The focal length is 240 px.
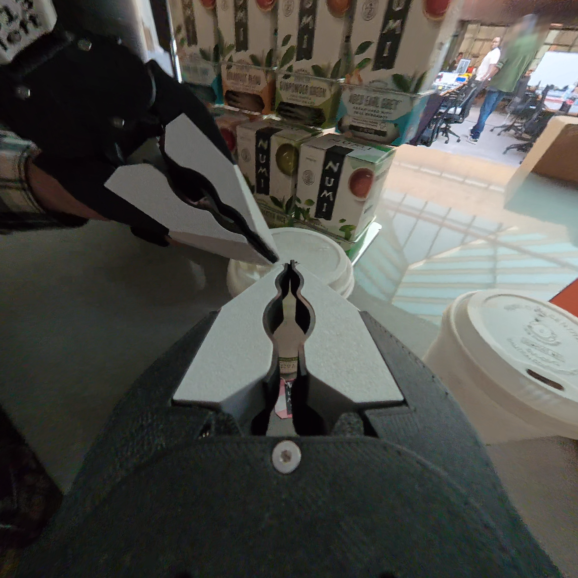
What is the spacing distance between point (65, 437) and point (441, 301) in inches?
15.87

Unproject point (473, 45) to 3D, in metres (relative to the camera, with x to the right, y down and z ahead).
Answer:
(3.484, -4.598, 4.575)

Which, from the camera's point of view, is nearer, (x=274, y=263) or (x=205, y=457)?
(x=205, y=457)

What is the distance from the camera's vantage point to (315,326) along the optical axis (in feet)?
0.29

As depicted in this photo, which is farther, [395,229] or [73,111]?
[395,229]

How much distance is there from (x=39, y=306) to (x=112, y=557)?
0.34 metres

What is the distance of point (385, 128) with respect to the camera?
0.28 metres

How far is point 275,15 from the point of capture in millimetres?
277

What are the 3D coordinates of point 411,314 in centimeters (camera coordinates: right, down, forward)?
(15.0, 3.1, 29.7)

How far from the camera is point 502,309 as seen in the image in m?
0.15

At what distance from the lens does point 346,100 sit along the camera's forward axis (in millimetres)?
282

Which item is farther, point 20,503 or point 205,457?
point 20,503

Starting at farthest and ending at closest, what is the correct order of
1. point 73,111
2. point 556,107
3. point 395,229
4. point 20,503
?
point 556,107 → point 395,229 → point 20,503 → point 73,111

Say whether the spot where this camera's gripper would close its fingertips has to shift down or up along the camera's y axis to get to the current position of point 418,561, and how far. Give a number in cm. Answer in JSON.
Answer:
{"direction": "down", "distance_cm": 5.7}

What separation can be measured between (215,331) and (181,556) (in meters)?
0.06

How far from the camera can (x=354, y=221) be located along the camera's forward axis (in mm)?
275

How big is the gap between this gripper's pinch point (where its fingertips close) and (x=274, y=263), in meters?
0.02

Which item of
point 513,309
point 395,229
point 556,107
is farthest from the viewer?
point 556,107

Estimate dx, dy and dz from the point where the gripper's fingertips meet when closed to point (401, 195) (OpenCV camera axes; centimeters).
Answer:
(25.0, -19.4, 38.7)

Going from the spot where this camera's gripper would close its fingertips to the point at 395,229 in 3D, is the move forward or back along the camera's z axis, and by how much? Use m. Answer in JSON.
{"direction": "forward", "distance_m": 0.283}

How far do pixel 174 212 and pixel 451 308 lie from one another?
183mm

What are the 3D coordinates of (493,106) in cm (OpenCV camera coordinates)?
(362.5, -323.6, 429.8)

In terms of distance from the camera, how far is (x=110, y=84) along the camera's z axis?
13.0 cm

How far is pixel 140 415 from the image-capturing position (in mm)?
60

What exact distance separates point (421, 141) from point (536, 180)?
3.35 meters

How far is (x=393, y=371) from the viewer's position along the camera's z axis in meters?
0.07

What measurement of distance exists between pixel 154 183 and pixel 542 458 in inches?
13.74
